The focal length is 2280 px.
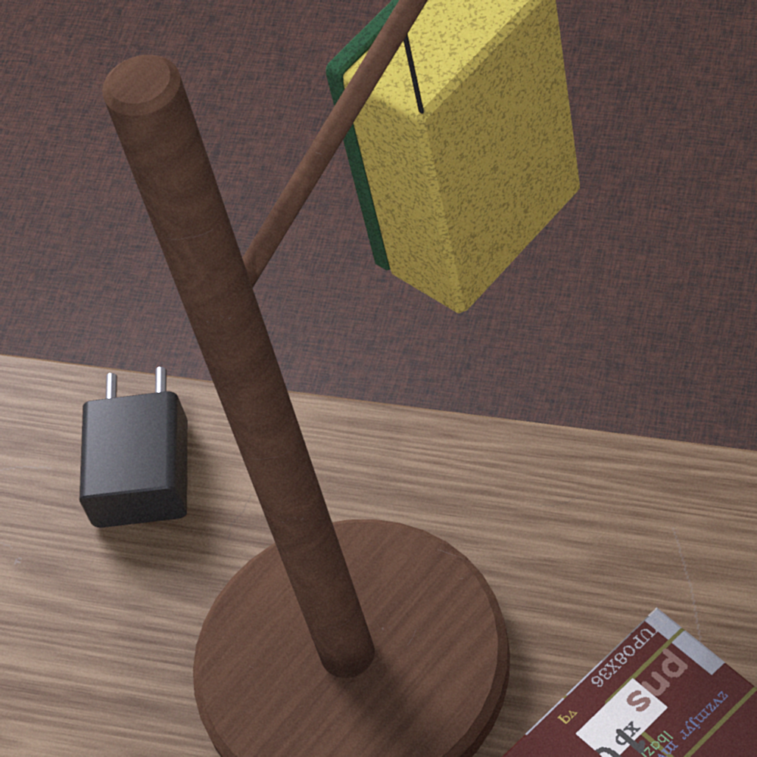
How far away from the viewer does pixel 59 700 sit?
31.40 inches

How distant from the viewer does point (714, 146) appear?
174.2 centimetres

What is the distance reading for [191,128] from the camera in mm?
544

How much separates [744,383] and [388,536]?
0.862 metres

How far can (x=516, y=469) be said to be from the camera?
2.695ft

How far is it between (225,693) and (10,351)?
3.276 feet

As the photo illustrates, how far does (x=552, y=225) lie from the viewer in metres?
1.723

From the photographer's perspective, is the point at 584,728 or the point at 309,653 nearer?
the point at 584,728

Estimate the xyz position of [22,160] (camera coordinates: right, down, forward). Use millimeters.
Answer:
(-288, -177, 1844)

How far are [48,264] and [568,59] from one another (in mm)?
442

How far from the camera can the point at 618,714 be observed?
0.684 metres

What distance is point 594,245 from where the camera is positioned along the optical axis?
1.707 m

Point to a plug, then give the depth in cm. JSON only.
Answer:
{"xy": [134, 456], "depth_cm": 82.2}

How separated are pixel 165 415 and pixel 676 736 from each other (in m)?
0.244

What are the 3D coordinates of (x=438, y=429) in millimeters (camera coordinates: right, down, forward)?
(22, 19, 836)

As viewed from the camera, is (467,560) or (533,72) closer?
(533,72)

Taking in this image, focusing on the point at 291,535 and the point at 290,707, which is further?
the point at 290,707

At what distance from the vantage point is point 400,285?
1.714 m
